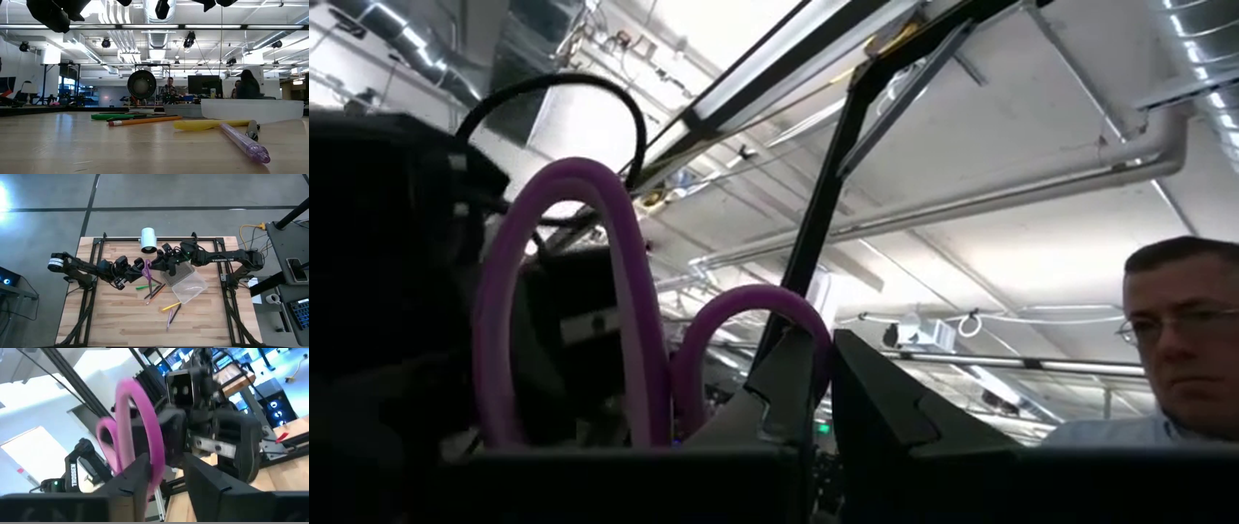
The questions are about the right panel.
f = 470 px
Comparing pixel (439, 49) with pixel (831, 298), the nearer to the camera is pixel (439, 49).
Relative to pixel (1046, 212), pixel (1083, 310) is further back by 0.67 meters.
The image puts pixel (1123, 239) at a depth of 2.91 meters.
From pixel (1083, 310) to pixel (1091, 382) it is 0.73 meters.
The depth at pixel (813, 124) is 3.06 meters.
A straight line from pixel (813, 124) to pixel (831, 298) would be 2.00 meters long.
